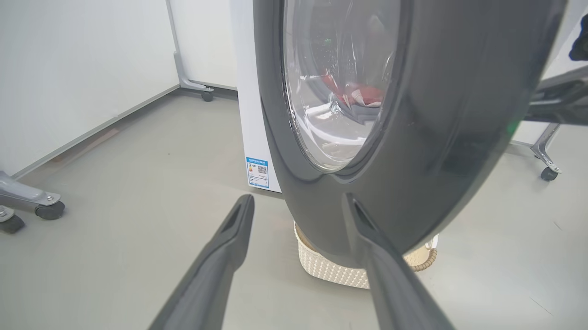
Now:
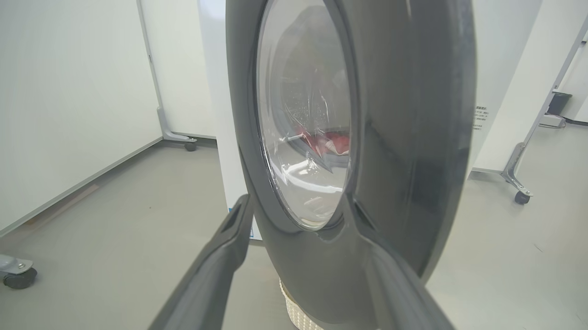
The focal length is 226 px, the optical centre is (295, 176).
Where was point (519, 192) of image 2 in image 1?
[547, 168]
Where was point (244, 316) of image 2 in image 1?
[257, 258]
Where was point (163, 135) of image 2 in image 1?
[180, 83]
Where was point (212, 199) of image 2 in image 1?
[229, 150]
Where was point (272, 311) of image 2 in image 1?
[284, 256]
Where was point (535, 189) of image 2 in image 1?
[564, 167]
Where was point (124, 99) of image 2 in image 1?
[140, 41]
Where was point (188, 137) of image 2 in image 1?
[205, 86]
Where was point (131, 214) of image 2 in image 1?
[150, 158]
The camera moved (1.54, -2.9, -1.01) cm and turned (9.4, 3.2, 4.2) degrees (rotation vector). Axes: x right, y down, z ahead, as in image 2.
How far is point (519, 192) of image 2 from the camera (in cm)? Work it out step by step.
Same point in image 1: (547, 168)
Lens distortion: too large to triangulate
Estimated depth: about 95.9 cm
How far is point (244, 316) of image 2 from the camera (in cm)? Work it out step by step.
Same point in image 1: (257, 258)
Lens distortion: small
Without the rotation = (257, 258) rotated by (-9.4, -3.2, -4.2) degrees = (248, 308)
Shift in y = 308 - 316 = -8 px, too small to triangulate
Estimated depth: about 50.6 cm
